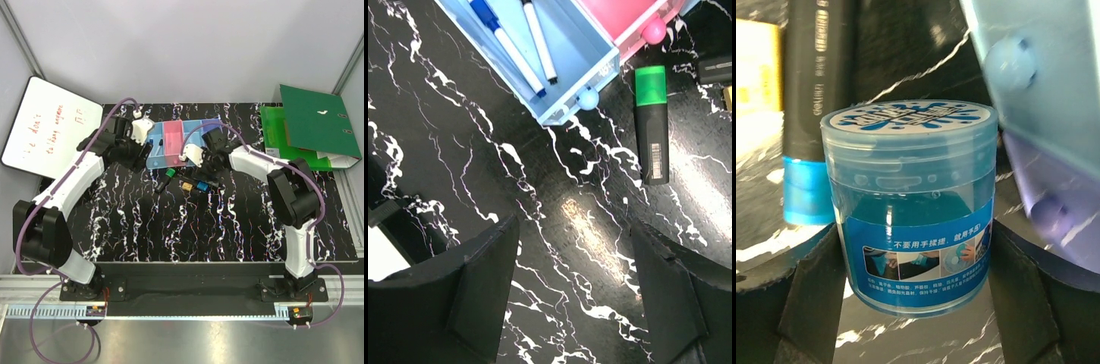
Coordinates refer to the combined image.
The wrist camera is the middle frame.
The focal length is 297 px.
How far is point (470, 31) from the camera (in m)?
0.220
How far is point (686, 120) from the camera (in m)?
0.275
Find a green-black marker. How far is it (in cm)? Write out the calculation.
Pixel: (652, 125)
Edge pixels: (649, 66), (653, 185)
Apparent size = √((653 - 649)² + (185 - 66)²) = 119 px
Actual size ≈ 10.6 cm
Distance from the camera = focal length × actual size / apparent size = 297 × 10.6 / 119 = 26.5 cm
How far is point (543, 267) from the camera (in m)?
0.308
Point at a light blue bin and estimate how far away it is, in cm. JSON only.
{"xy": [590, 76], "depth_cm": 20.3}
